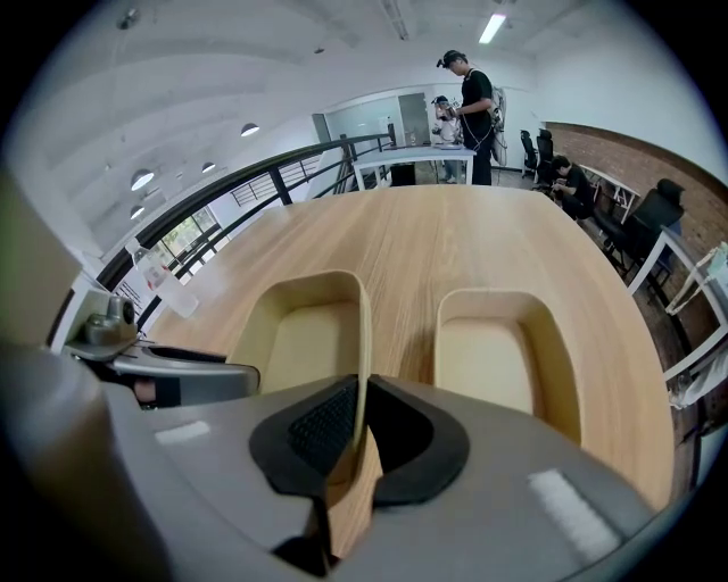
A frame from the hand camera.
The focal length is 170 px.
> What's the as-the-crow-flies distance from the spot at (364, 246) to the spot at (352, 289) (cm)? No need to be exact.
approximately 19cm
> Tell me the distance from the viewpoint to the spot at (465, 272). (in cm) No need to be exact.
approximately 22cm
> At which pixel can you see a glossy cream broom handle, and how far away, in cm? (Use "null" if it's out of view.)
null
